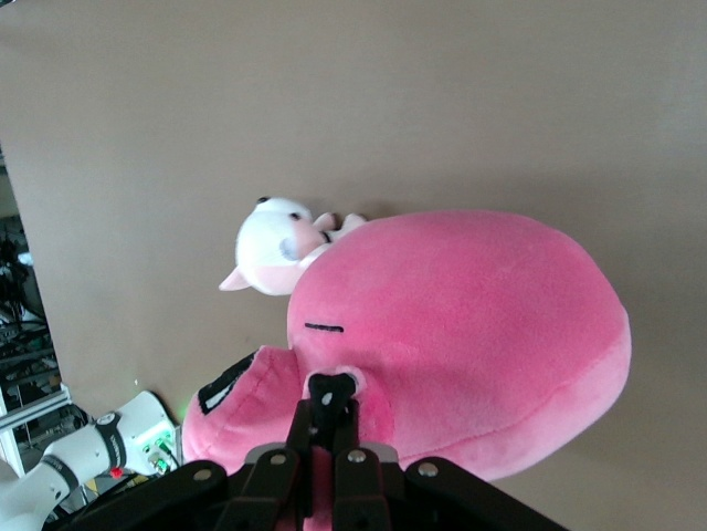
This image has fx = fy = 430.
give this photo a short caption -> robot gripper at a pink plush
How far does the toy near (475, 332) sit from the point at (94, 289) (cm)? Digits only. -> 123.8
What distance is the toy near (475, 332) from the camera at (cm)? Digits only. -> 18.5
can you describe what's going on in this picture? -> a black gripper is reaching toward a big pink plush that's lying on a plain beige surface. a small white and pink plush sits right behind it. off to the left there's a white robot arm with a green light, and some cluttered equipment past the edge of the surface.
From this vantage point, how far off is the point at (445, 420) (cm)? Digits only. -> 16.8
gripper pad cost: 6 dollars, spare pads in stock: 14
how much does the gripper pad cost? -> 6 dollars
